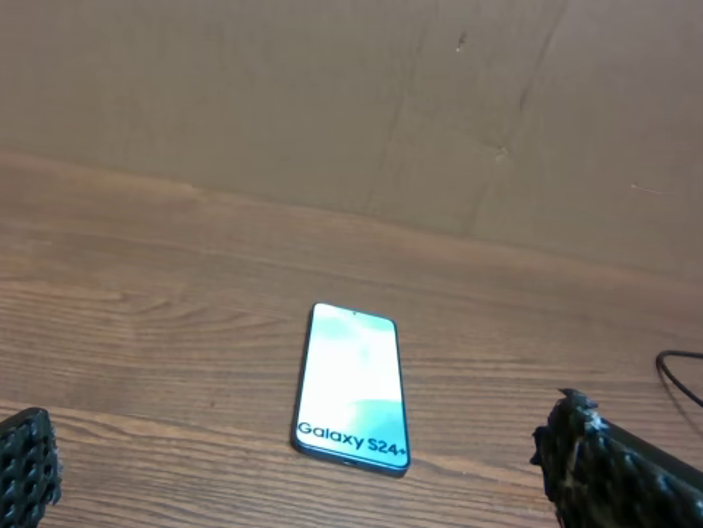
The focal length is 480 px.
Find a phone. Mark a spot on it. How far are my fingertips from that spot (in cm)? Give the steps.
Where the fingertips would meet: pixel (282, 433), depth ≈ 9.5 cm
Phone: pixel (349, 423), depth ≈ 30.5 cm
Forward = object depth − fingertip depth = 30.5 − 9.5 = 21.0 cm
Right of the fingertips ≈ 4.1 cm
Down from the fingertips ≈ 6.7 cm
Total distance = √(forward² + right² + down²) = √(21.0² + 4.1² + 6.7²) = 22.4 cm
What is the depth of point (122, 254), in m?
0.44
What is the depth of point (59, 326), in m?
0.34
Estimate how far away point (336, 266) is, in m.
0.50
